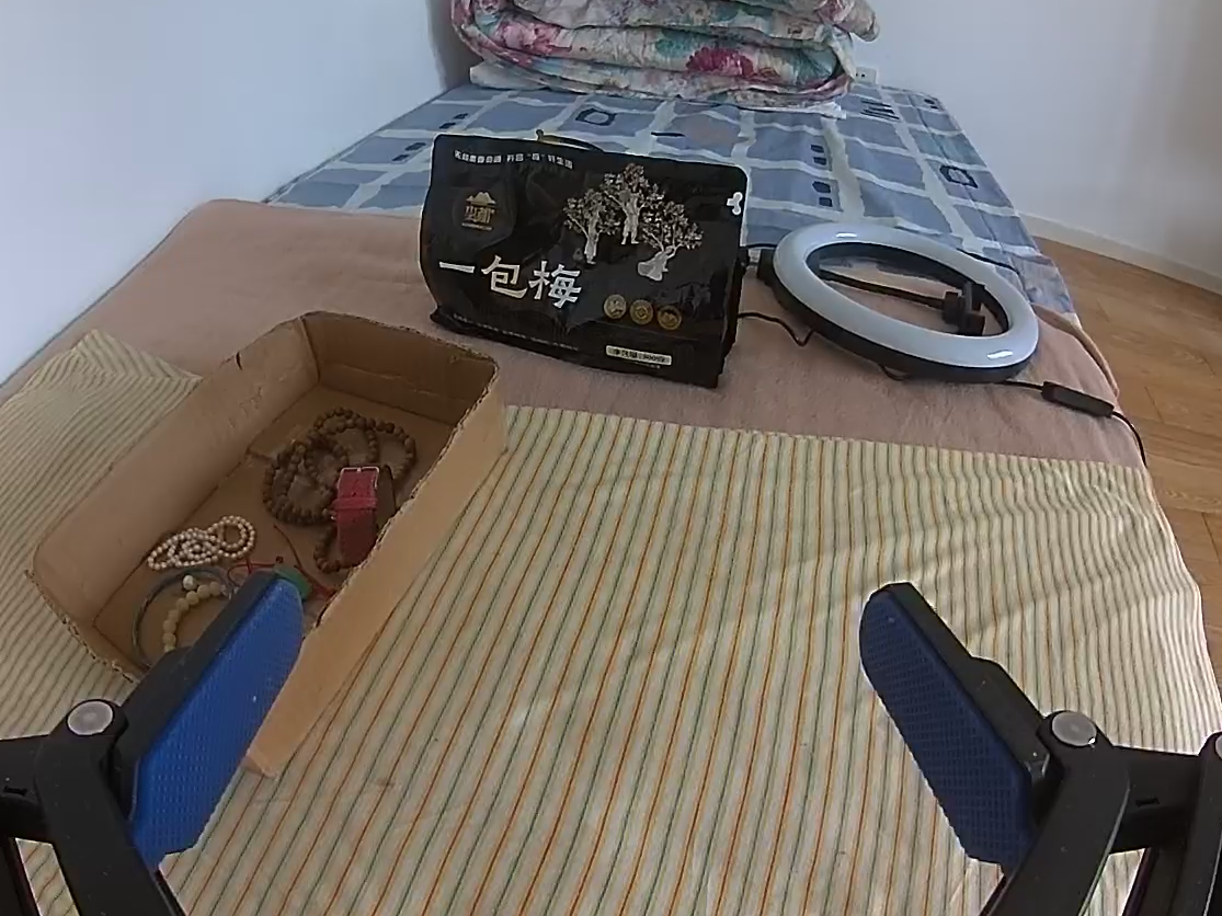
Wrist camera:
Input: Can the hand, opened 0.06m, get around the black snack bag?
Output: no
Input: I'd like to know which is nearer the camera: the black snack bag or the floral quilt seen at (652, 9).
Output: the black snack bag
